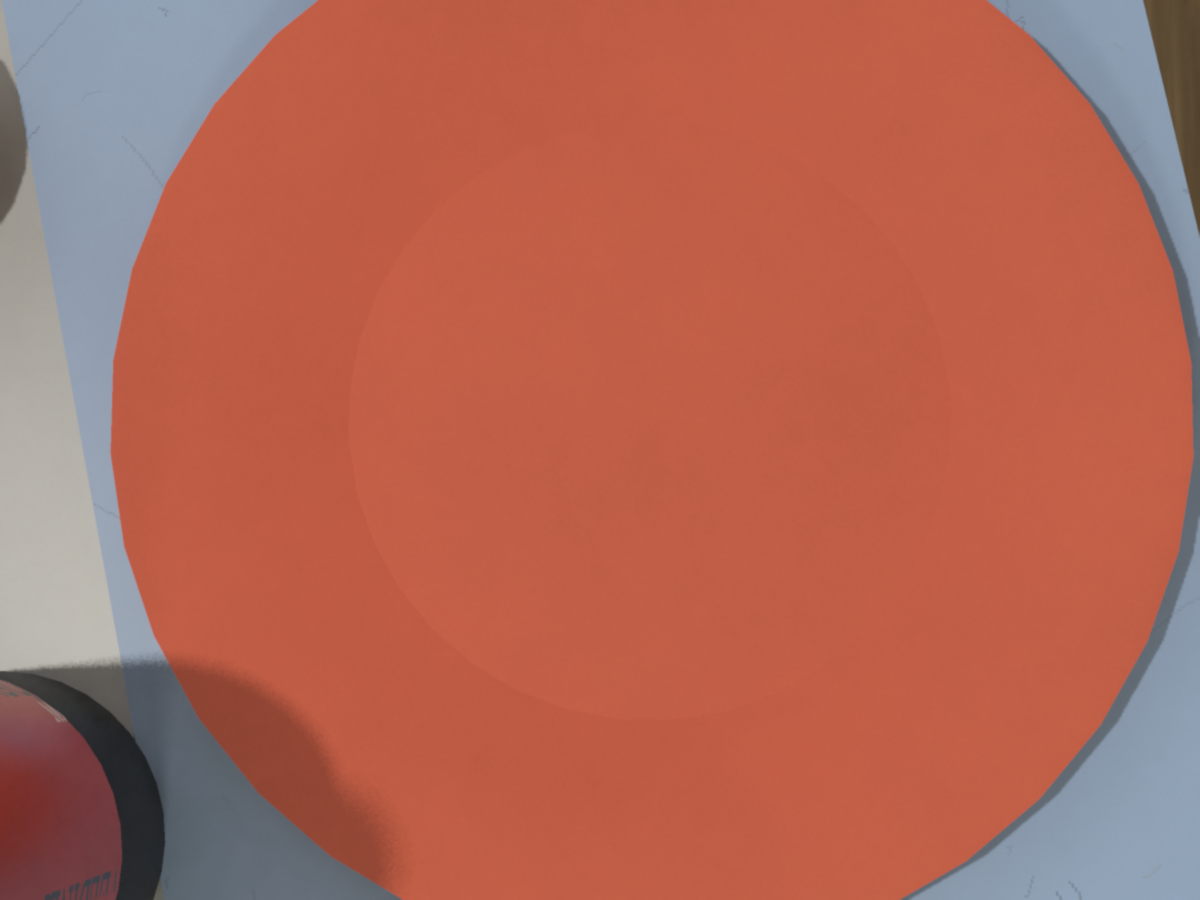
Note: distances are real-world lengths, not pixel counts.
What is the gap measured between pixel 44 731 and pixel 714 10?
0.709 feet

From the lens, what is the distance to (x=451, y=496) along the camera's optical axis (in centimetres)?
48.9

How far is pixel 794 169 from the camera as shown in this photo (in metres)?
0.495

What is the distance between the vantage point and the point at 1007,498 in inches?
18.95

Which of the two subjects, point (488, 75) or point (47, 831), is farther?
point (488, 75)

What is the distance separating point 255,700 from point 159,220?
109mm

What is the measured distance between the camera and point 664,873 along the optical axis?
0.469m

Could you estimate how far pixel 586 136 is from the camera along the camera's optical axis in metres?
0.497

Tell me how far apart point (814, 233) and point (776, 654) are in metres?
0.096

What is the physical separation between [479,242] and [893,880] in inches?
6.69

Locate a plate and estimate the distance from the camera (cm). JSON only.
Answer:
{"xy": [652, 439], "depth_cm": 48.9}

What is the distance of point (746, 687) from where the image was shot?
1.585 ft

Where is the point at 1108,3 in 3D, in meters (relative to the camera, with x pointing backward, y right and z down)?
(-0.501, 0.118, -0.104)

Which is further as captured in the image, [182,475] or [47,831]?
[182,475]

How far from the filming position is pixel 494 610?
486 mm

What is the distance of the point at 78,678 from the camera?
0.492 metres

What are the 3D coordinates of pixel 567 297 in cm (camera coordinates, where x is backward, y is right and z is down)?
(-49.3, -0.7, -3.5)
